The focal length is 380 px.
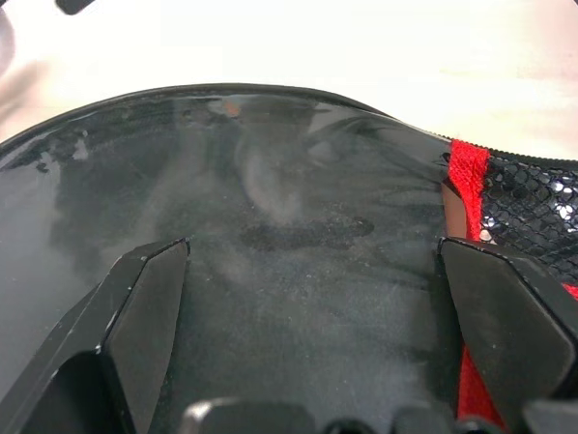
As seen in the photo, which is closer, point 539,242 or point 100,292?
point 100,292

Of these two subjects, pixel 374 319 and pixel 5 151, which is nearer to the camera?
pixel 374 319

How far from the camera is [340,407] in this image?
0.086m

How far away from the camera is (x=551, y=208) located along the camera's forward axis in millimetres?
103

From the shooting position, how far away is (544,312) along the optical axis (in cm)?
6.5

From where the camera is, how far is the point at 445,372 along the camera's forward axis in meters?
0.089

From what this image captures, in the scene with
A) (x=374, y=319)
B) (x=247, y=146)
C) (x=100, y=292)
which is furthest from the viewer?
(x=247, y=146)

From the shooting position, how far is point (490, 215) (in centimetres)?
10.6

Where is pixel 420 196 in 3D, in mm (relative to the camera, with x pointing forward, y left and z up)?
(119, -41, 6)

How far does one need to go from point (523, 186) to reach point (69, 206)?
0.138 metres

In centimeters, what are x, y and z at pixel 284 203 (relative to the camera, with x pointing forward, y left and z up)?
(12.2, 0.1, 0.4)

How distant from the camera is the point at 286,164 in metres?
0.131

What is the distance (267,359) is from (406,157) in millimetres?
77

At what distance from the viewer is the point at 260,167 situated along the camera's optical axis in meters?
0.130

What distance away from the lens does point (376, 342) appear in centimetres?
9.3

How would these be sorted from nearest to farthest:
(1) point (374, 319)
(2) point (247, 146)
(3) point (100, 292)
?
1. (3) point (100, 292)
2. (1) point (374, 319)
3. (2) point (247, 146)

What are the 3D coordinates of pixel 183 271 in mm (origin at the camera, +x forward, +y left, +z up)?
(100, 28, -14)

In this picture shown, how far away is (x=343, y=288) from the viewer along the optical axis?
0.103 m

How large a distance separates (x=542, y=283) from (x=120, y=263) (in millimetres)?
80

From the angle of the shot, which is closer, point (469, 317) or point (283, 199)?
point (469, 317)

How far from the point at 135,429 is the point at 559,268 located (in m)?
0.106

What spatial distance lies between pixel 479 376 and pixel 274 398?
0.046 metres

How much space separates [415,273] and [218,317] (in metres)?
0.054
